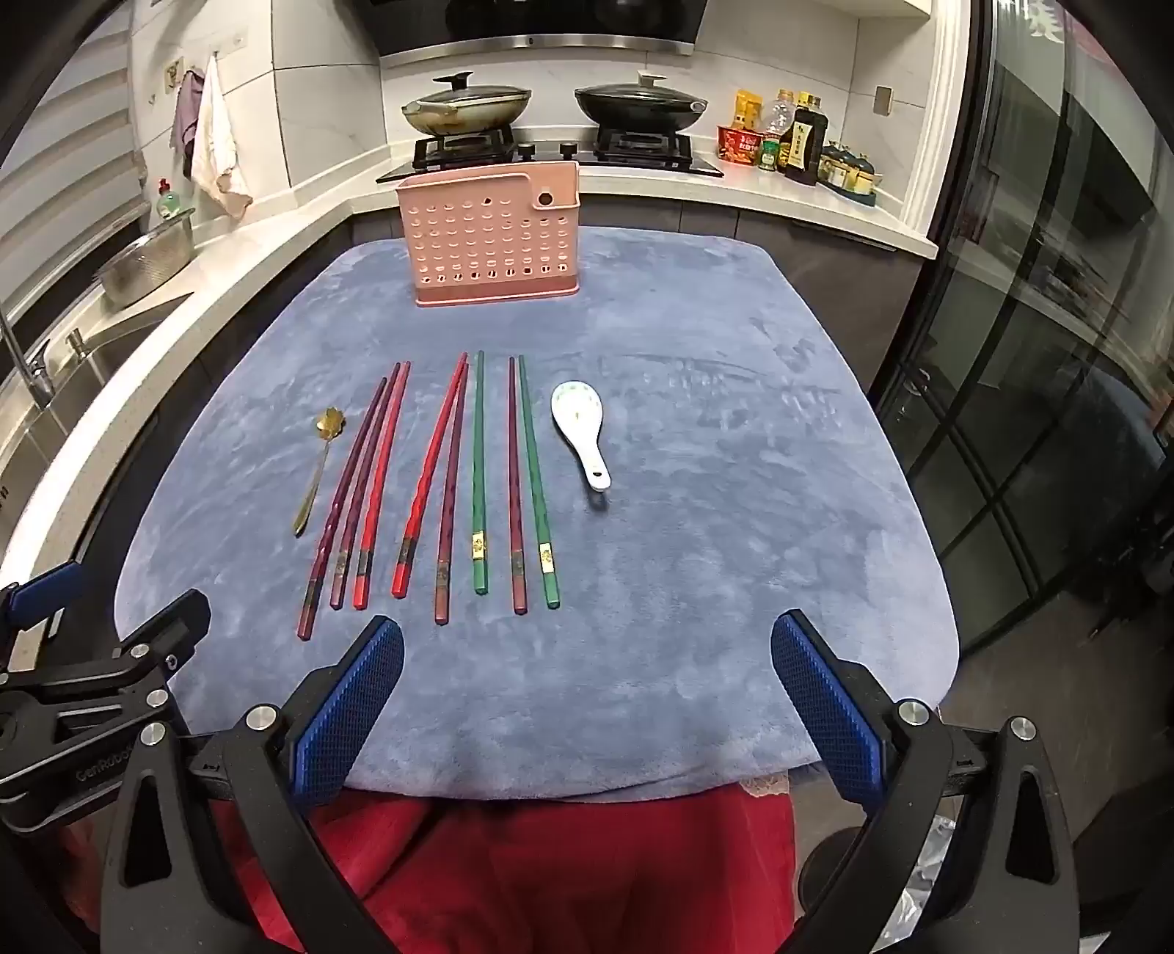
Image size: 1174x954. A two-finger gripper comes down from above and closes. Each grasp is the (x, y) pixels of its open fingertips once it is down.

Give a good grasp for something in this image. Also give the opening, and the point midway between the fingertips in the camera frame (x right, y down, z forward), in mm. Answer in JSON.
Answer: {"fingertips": [[536, 443], [621, 446]], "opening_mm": 61, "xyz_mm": [-8, -35, 323]}

